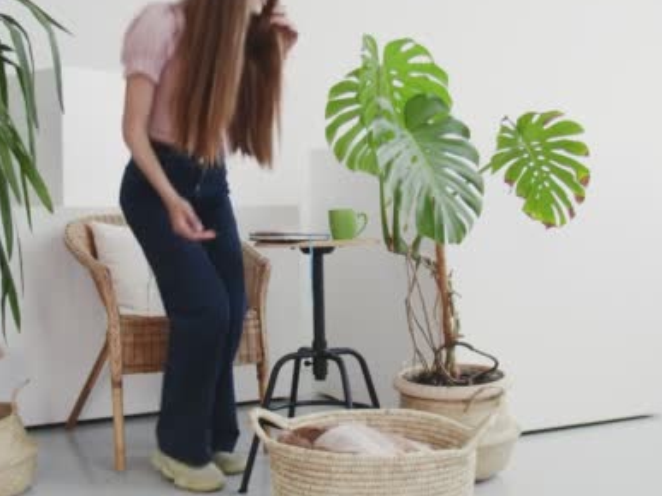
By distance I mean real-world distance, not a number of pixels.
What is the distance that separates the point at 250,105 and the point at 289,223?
84 centimetres

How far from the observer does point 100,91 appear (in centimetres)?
302

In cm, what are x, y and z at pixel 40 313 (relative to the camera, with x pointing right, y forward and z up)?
(-87, 245, -20)

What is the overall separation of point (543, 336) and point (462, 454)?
41.6 inches

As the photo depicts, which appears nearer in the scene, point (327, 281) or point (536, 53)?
point (327, 281)

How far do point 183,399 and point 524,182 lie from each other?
1004 millimetres

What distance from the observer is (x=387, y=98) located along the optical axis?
196 centimetres

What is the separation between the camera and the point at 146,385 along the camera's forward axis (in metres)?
2.71

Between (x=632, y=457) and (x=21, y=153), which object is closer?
(x=21, y=153)

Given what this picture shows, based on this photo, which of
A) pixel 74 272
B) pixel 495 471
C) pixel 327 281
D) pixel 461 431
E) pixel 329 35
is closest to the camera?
pixel 461 431

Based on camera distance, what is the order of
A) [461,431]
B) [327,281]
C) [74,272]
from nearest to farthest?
1. [461,431]
2. [74,272]
3. [327,281]

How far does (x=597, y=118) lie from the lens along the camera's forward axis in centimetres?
388

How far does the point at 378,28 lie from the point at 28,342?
2.24m

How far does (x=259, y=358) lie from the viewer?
2341 mm

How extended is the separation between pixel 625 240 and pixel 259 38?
137cm

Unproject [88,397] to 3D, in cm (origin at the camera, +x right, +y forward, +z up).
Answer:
(-75, 254, -47)

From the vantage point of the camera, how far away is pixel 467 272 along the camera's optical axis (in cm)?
242

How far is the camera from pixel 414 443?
172cm

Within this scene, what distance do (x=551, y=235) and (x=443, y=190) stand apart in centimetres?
94

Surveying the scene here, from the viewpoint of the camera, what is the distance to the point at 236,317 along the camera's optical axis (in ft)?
6.80

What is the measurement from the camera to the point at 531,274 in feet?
8.25

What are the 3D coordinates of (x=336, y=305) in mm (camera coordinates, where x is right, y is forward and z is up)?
(17, 2932, -201)

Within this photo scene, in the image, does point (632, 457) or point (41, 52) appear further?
point (41, 52)
